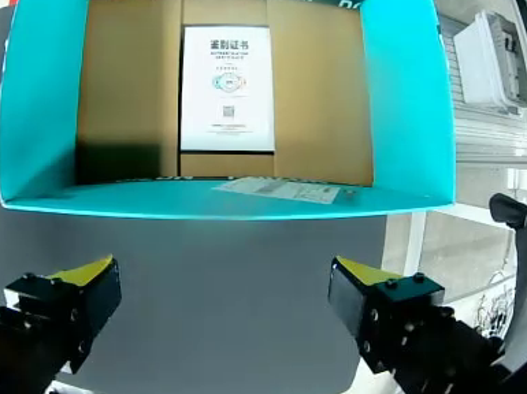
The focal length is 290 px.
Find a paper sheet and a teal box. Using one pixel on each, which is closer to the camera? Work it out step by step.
Paper sheet: pixel (227, 85), depth ≈ 34.7 cm
Teal box: pixel (33, 96), depth ≈ 23.7 cm
Comparison: 23.7 < 34.7
Closer: teal box
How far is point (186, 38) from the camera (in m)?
0.345
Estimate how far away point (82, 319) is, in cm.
7.6
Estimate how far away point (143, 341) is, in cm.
35.1
